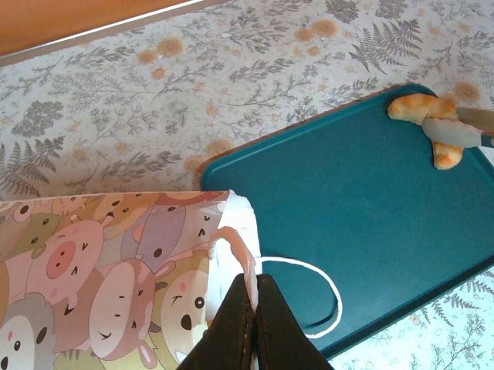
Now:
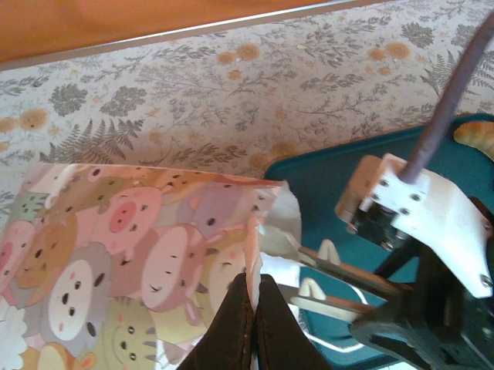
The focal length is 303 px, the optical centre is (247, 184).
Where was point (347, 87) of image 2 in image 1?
[278, 73]
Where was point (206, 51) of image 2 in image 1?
[124, 51]
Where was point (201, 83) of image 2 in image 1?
[123, 88]
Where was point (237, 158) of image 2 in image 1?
[171, 164]
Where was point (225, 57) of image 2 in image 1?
[146, 55]
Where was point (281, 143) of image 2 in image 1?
[215, 141]
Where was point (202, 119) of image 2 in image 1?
[129, 127]
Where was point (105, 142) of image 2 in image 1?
[22, 167]
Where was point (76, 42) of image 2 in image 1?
out of view
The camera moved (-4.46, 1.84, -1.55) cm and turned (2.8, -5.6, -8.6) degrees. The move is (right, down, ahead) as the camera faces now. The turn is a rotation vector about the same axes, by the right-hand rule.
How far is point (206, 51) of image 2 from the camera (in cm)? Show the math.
Match in image 1: (124, 51)
Lens distortion: small
Corrected for the turn = (124, 51) rotated by (-2.8, 5.6, 8.6) degrees = (178, 58)
Shift in x = 178 - 206 = -28 px
Pixels from centre = 178 - 247 = -69 px
Depth = (focal length * move right - pixels from centre * move ahead) / shift = (303 * (-4.46) - (-69) * (-1.55)) / (-28) = (-1351.38 - 106.95) / (-28) = -1458.33 / (-28) = 52.1 cm
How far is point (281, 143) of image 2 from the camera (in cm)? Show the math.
Match in image 1: (215, 141)
Lens distortion: small
Corrected for the turn = (215, 141) rotated by (-2.8, 5.6, 8.6) degrees = (250, 154)
Shift in x = 250 - 281 = -31 px
Pixels from centre = 250 - 247 = 3 px
Depth = (focal length * move right - pixels from centre * move ahead) / shift = (303 * (-4.46) - 3 * (-1.55)) / (-31) = (-1351.38 - (-4.65)) / (-31) = -1346.73 / (-31) = 43.4 cm
